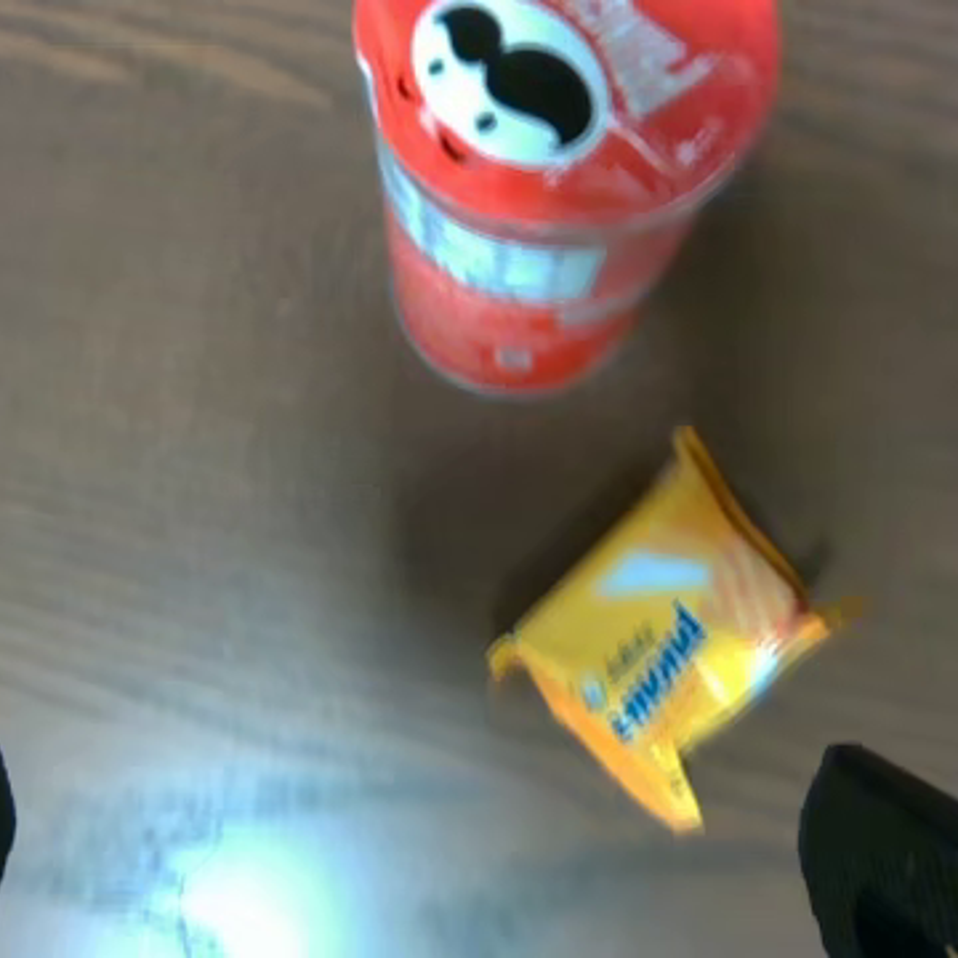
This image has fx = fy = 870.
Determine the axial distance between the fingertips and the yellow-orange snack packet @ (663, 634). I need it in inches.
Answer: That'd be 3.6 in.
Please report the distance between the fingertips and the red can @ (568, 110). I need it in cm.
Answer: roughly 10.8 cm
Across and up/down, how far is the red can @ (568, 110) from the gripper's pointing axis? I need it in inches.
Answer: Move the gripper 1.1 in right and 2.5 in up.
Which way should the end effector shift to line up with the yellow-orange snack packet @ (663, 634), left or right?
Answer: Confirmed: right.
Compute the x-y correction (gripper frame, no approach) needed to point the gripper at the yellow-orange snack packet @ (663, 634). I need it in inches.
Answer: Shift 2.4 in right and 1.8 in down.
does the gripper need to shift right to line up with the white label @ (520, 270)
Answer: yep
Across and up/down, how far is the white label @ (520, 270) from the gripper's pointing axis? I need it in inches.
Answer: Move 0.9 in right and 1.5 in up.
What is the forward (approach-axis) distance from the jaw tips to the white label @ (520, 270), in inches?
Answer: About 3.4 in, forward only.
